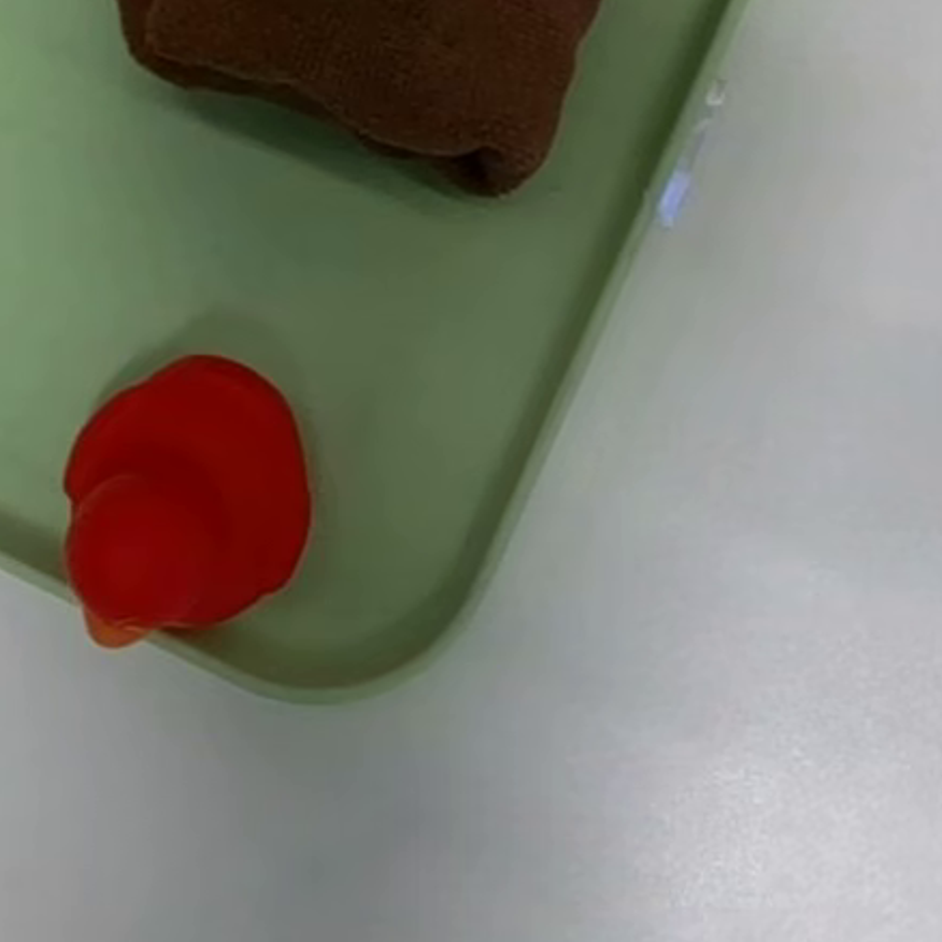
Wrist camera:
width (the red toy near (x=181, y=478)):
4.3 cm.
